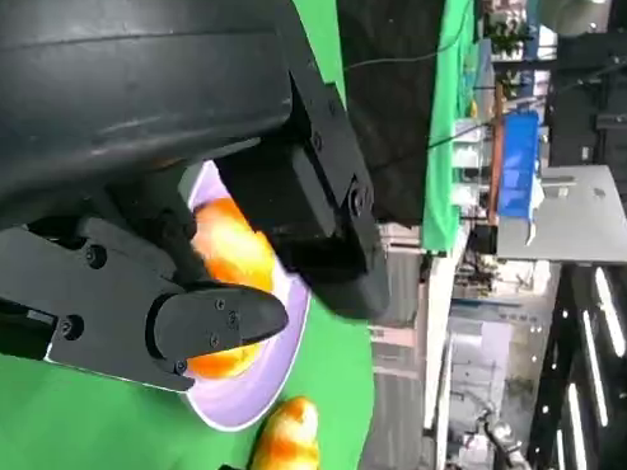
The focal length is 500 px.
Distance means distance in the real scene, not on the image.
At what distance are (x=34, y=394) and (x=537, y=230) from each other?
1.540m

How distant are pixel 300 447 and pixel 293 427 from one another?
17 millimetres

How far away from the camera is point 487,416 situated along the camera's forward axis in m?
2.428

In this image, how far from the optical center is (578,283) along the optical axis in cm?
517.5

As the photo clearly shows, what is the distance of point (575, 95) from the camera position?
2.512 metres

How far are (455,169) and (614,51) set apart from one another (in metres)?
1.902

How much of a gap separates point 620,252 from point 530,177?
448mm

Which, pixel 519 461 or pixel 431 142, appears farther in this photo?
pixel 519 461

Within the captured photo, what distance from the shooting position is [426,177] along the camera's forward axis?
1112mm

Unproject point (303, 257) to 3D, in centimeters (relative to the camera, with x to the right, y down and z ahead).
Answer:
(-0.3, 0.7, 14.9)

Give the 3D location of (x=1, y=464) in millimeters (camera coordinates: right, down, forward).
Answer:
(-113, 83, 173)

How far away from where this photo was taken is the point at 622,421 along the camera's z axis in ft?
15.964

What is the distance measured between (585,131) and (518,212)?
61.39 inches

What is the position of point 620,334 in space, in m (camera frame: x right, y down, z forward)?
(3.032, 0.995, 4.943)

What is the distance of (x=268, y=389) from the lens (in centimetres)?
36.0

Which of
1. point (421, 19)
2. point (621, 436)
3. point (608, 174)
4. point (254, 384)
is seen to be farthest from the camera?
point (621, 436)

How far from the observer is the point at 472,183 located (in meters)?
1.185

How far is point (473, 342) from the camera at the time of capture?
213.12 inches

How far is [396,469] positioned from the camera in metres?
2.674

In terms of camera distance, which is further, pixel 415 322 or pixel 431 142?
pixel 415 322

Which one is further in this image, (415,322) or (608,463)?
(608,463)

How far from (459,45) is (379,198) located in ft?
1.188

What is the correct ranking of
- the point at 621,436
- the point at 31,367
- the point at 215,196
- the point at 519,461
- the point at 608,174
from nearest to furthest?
the point at 31,367 → the point at 215,196 → the point at 608,174 → the point at 519,461 → the point at 621,436
